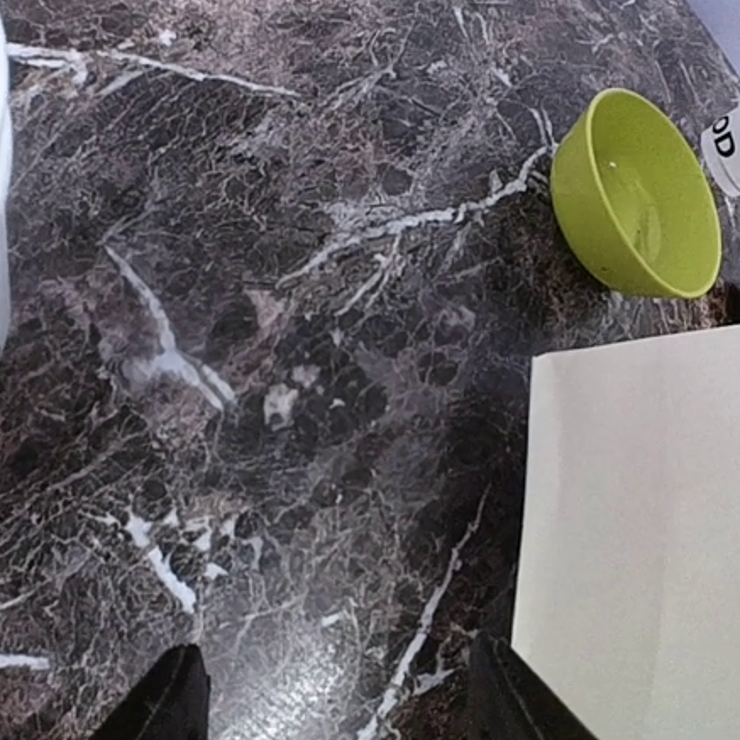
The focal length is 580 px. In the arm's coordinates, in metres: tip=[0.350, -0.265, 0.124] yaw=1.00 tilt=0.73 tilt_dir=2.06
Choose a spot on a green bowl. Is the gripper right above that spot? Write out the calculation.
Green bowl: pixel (634, 205)
Where the gripper would land: (212, 581)
Offset right in the picture ≈ 0.228 m
Offset up in the picture ≈ 0.180 m
Picture right, in the arm's axes = (cos(yaw), sin(yaw)) = (cos(1.00), sin(1.00)) = (0.540, 0.841)
Picture up, in the arm's axes = (-sin(yaw), cos(yaw)) = (-0.841, 0.540)
Move = offset right × picture right + offset up × picture up = 0.228 × (0.540, 0.841) + 0.180 × (-0.841, 0.540) = (-0.028, 0.289) m
Goal = tip + move = (0.350, -0.265) + (-0.028, 0.289) = (0.322, 0.024) m
Distance to move = √((-0.028)² + 0.289²) = 0.290 m
Lined up (within 0.02 m)? 0.290 ≥ 0.02, so no
